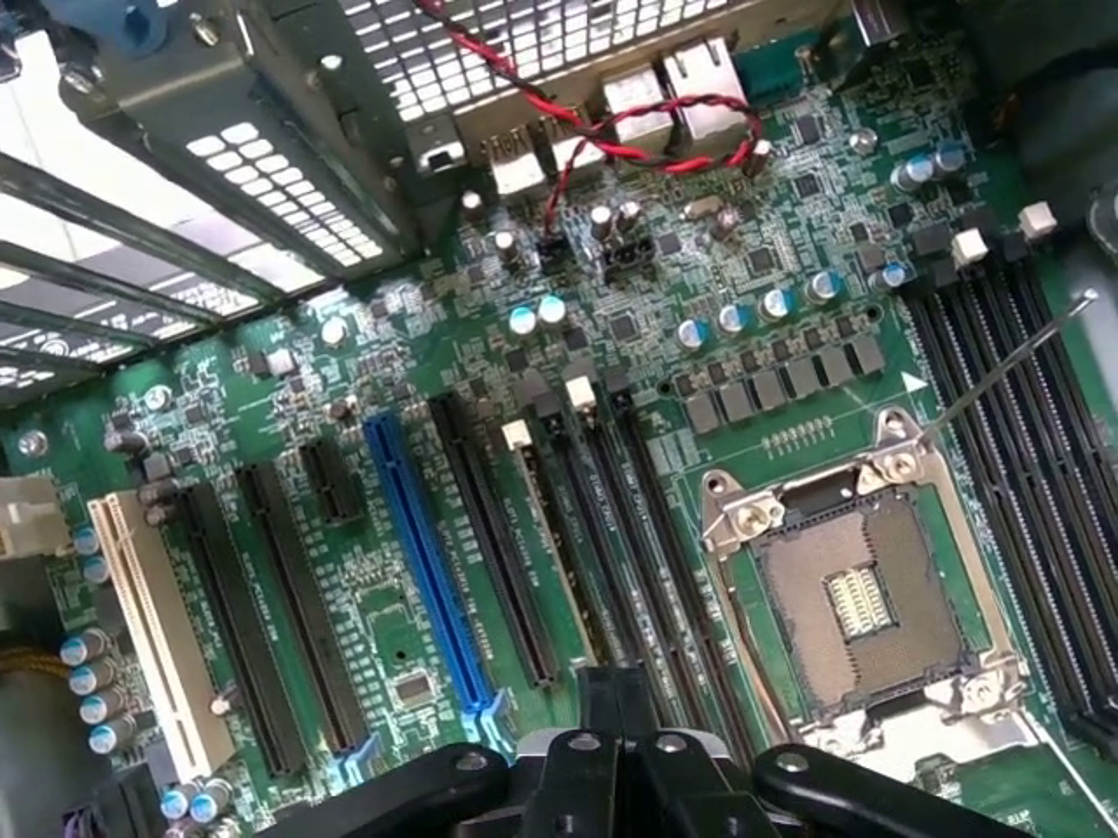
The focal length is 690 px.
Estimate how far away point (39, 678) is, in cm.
20.2
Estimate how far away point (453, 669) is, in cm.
19.8
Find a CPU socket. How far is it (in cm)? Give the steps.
Pixel: (865, 603)
Edge pixels: (819, 472), (918, 763)
Size in the image = sqrt((918 - 819)**2 + (763 - 472)**2) = 307 px
Actual size ~ 8.7 cm
Distance = focal length * actual size / size in the image = 690 * 8.7 / 307 = 19.6 cm
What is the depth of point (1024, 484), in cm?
19.9
